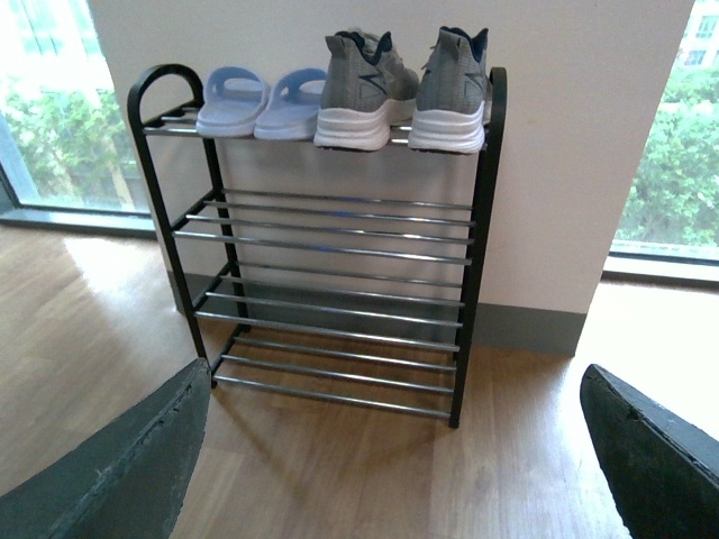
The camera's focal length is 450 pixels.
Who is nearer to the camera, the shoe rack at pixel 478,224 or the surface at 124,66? It looks like the shoe rack at pixel 478,224 is nearer.
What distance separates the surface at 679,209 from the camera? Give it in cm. 106.0 cm, roughly.
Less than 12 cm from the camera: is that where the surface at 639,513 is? Yep.
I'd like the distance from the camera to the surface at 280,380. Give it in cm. It's about 91.2 cm away.
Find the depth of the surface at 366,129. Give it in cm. 52.7 cm or so.
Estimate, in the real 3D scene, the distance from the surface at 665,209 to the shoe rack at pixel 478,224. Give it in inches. Looks like 30.2 in.
